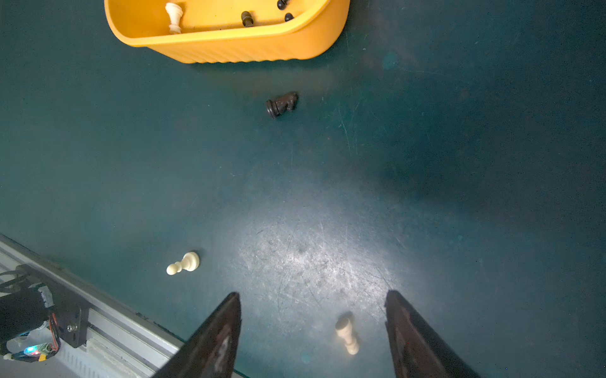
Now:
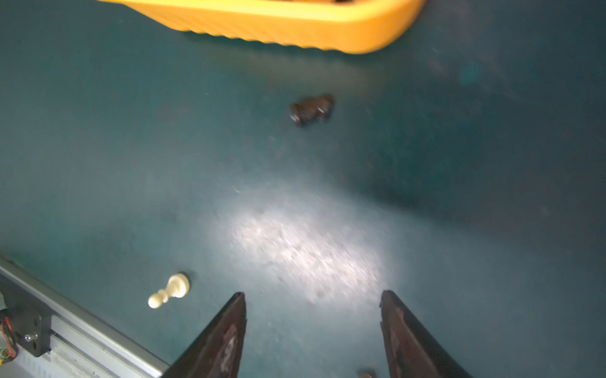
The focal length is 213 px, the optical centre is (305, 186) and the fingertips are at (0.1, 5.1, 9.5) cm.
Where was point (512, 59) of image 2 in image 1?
[416, 46]
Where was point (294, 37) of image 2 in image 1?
[264, 53]
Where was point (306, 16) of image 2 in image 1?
[262, 35]
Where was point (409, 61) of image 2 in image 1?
[347, 59]
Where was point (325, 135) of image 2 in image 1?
[294, 121]
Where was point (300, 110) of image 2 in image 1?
[273, 104]
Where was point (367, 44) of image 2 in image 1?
[314, 50]
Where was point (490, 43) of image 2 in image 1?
[400, 37]
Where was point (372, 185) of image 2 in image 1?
[332, 154]
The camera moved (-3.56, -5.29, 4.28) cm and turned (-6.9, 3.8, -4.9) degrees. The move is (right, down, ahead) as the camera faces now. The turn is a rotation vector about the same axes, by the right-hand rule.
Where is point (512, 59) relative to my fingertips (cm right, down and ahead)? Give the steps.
Same point in image 1: (416, 46)
Lens distortion: small
Without the rotation = (416, 46) rotated by (6.9, -3.8, 4.9) degrees = (421, 22)
Shift in x = 421 - 512 = -91 px
Pixels from centre = 421 - 305 = 116 px
Depth = (focal length × move right - pixels from centre × move ahead) / shift = (213 × (-3.56) - 116 × 4.28) / (-91) = (-758.28 - 496.48) / (-91) = -1254.76 / (-91) = 13.8 cm
Right of the camera ≈ 13.4 cm
Down from the camera ≈ -7.8 cm
Offset = (right, down, depth) - fingertips = (13.4, -7.8, 13.8) - (0.1, 5.1, 9.5) = (13.3, -12.9, 4.3) cm
Would the fingertips close on that exact spot? no
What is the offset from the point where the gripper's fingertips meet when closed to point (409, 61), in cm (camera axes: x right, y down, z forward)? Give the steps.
Same point in image 1: (347, 59)
Lens distortion: small
Without the rotation = (347, 59) rotated by (6.9, -3.8, 4.9) degrees = (348, 27)
Shift in x = 348 - 409 = -61 px
Pixels from centre = 348 - 305 = 43 px
Depth = (focal length × move right - pixels from centre × move ahead) / shift = (213 × (-3.56) - 43 × 4.28) / (-61) = (-758.28 - 184.04) / (-61) = -942.32 / (-61) = 15.4 cm
Right of the camera ≈ 7.5 cm
Down from the camera ≈ -8.4 cm
Offset = (right, down, depth) - fingertips = (7.5, -8.4, 15.4) - (0.1, 5.1, 9.5) = (7.4, -13.5, 5.9) cm
Would the fingertips close on that exact spot? no
